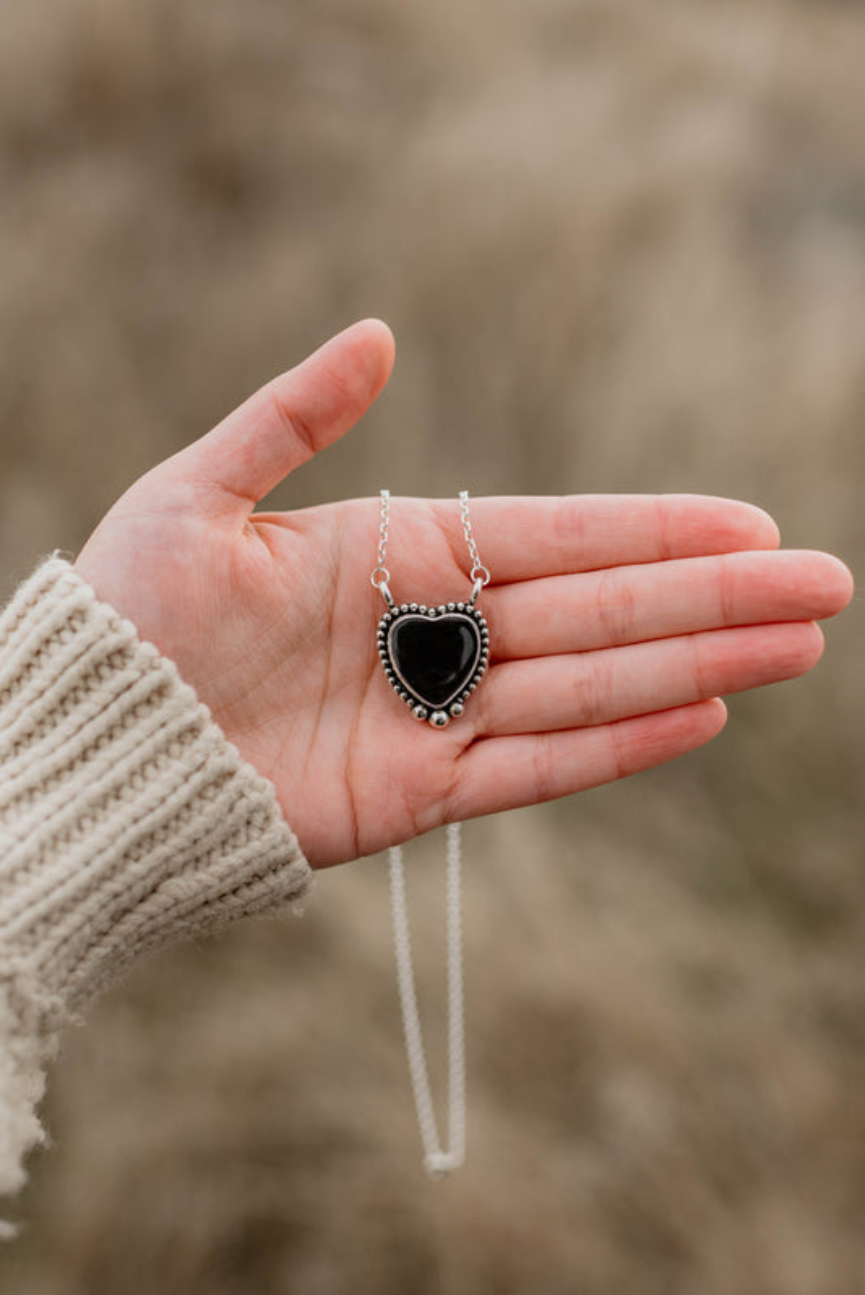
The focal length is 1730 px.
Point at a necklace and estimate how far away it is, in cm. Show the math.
Location: (434, 695)
Endpoints: (438, 1177), (463, 490)
Apparent span = sqrt((463 - 438)^2 + (1177 - 490)^2) = 687 px
Real span: about 16.0 cm
Depth = focal length * real span / apparent span = 1730 * 16.0 / 687 = 40.3 cm
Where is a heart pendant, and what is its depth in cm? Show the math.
Location: (434, 656)
Endpoints: (427, 607), (442, 727)
Apparent span = sqrt((442 - 427)^2 + (727 - 607)^2) = 121 px
Real span: about 2.8 cm
Depth = focal length * real span / apparent span = 1730 * 2.8 / 121 = 40.0 cm
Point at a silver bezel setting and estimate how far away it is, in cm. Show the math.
Location: (404, 687)
Endpoints: (424, 604), (442, 727)
Apparent span = sqrt((442 - 424)^2 + (727 - 604)^2) = 124 px
Real span: about 2.9 cm
Depth = focal length * real span / apparent span = 1730 * 2.9 / 124 = 40.5 cm
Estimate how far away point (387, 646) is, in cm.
40.4
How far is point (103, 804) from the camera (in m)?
0.384
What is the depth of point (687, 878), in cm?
51.6
